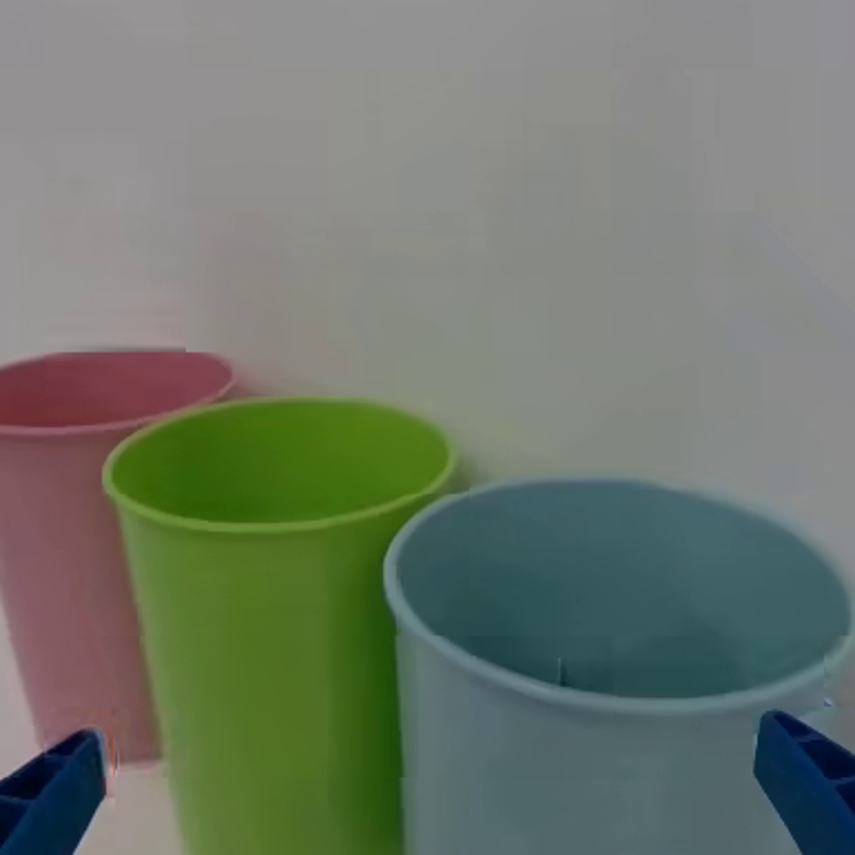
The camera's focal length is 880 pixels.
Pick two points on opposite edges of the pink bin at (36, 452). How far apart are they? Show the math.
Actual size: about 22.9 cm
Edges: (27, 696), (101, 350)
Size in the image = sqrt((101 - 27)^2 + (696 - 350)^2) = 354 px
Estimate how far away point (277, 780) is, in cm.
40.7
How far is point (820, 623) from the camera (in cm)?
31.0
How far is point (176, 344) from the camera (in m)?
0.609
